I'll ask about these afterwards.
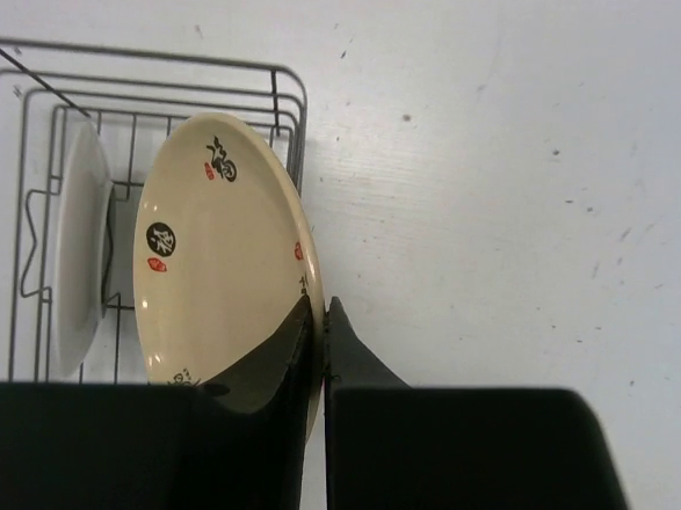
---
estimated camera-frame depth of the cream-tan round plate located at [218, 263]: 19 cm
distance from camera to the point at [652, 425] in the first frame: 44 cm
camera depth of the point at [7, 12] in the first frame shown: 40 cm
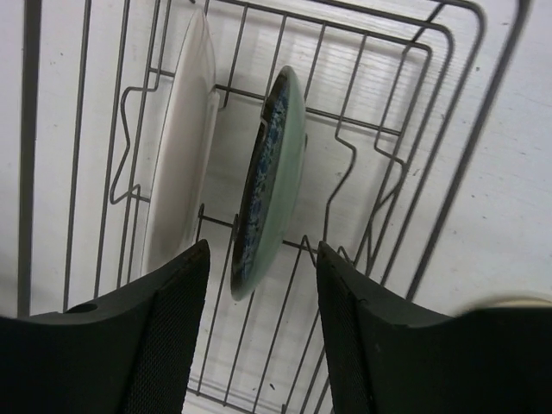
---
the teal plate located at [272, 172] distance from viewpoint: 16 cm
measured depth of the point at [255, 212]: 17 cm
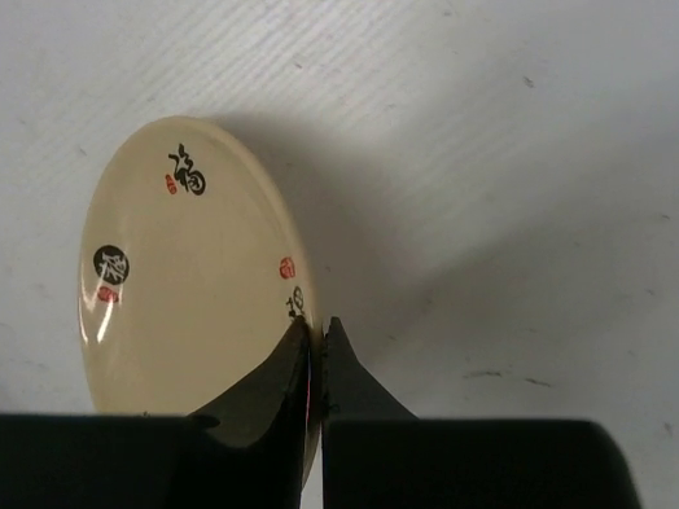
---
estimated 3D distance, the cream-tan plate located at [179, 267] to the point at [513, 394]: 14 cm
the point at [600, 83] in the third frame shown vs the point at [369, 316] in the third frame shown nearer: the point at [600, 83] in the third frame shown
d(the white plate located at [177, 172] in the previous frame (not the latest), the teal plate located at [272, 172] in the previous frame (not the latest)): 5 cm
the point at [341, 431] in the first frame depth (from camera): 3 cm
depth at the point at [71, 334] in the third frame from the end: 29 cm
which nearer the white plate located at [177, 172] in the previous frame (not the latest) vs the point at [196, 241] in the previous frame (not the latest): the white plate located at [177, 172] in the previous frame (not the latest)
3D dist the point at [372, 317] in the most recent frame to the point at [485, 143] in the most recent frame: 8 cm
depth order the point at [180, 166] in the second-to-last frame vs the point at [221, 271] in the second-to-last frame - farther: the point at [221, 271] in the second-to-last frame
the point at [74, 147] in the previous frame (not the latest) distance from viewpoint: 33 cm
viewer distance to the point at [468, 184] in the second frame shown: 27 cm
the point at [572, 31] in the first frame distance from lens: 42 cm
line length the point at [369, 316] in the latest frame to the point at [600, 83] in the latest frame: 12 cm
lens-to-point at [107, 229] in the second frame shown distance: 34 cm
